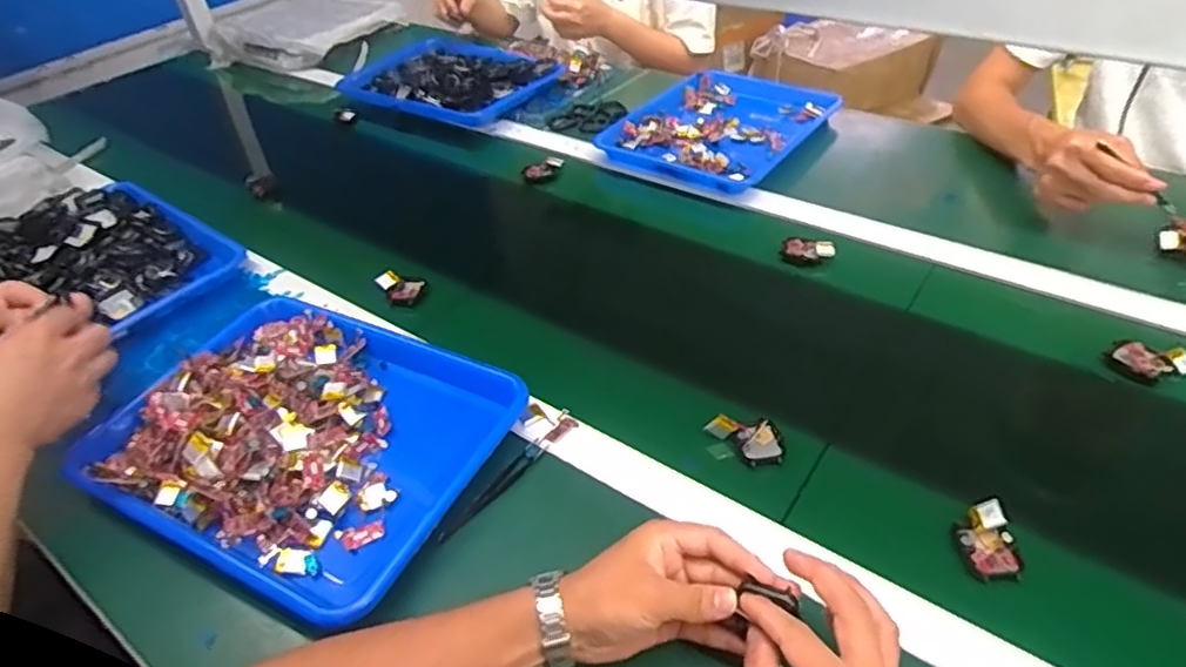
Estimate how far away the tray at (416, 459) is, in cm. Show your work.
Edge pixels: (99, 423), (388, 592)
Physical size across the view ~ 29.0 cm
Apparent size = sqrt((388 - 99)**2 + (592 - 423)**2) = 335 px
Focal length ~ 700 px
Depth = focal length * physical size / apparent size = 700 * 29.0 / 335 = 60.6 cm
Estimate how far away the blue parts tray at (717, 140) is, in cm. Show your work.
Edge pixels: (593, 141), (842, 101)
Physical size across the view ~ 37.0 cm
Apparent size = sqrt((842 - 593)**2 + (141 - 101)**2) = 252 px
Depth = focal length * physical size / apparent size = 700 * 37.0 / 252 = 102.8 cm
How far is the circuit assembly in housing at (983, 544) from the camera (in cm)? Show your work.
Edge pixels: (985, 498), (1016, 580)
Physical size across the view ~ 6.2 cm
Apparent size = sqrt((1016 - 985)**2 + (580 - 498)**2) = 88 px
Depth = focal length * physical size / apparent size = 700 * 6.2 / 88 = 49.3 cm
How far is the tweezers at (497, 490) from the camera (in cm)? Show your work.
Edge pixels: (437, 543), (541, 441)
Physical size across the view ~ 12.0 cm
Apparent size = sqrt((541 - 437)**2 + (543 - 441)**2) = 146 px
Depth = focal length * physical size / apparent size = 700 * 12.0 / 146 = 57.5 cm
